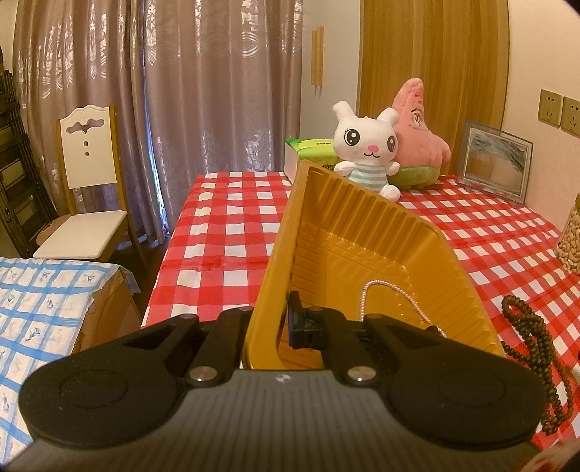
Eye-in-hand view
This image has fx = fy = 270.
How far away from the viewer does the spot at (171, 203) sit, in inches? 59.1 in.
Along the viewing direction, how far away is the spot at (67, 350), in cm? 43.6 cm.
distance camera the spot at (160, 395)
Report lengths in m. 0.048 m.
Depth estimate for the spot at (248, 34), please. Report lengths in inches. 42.4 in.
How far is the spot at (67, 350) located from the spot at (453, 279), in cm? 75.2 cm.
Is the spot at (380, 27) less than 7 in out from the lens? No.
